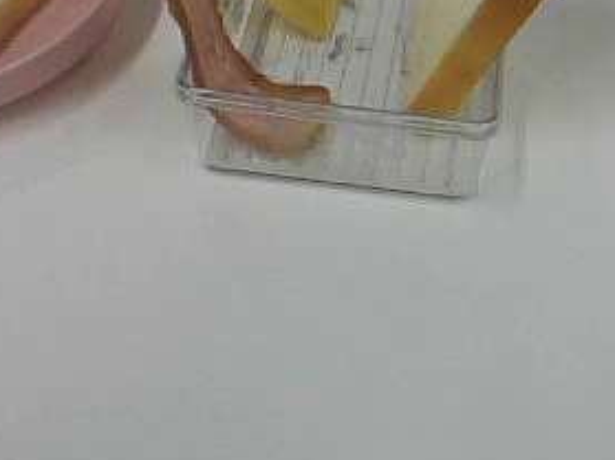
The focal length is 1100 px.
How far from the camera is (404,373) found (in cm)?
41.4

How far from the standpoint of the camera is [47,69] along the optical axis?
49.8 centimetres

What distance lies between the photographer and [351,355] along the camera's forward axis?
0.420m

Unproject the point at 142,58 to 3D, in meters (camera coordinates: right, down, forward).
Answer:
(-0.078, -0.081, 0.532)

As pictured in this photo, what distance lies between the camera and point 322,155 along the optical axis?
18.39 inches

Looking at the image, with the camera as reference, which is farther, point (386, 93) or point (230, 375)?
point (386, 93)

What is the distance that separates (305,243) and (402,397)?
3.29 inches

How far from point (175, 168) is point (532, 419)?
0.622ft

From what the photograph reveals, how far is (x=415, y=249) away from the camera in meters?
0.454

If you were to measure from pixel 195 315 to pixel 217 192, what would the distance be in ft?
0.215

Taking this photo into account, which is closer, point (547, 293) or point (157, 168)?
point (547, 293)

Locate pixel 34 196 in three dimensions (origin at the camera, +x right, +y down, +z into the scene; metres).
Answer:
(-0.114, -0.014, 0.474)

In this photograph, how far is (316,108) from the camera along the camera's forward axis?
0.446 metres

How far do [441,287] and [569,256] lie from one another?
5.7 cm

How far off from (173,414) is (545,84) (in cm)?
24.2

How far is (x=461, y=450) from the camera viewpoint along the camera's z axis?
39.2 cm

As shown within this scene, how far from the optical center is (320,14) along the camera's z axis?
21.45 inches

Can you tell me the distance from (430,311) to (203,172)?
120mm

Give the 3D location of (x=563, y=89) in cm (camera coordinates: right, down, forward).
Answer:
(12.2, -6.7, 51.8)

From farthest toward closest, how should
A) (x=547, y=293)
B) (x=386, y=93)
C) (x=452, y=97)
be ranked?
(x=386, y=93)
(x=452, y=97)
(x=547, y=293)

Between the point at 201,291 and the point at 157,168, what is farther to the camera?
the point at 157,168

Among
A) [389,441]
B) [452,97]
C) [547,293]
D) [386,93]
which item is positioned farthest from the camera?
[386,93]

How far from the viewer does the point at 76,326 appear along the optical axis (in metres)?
0.430
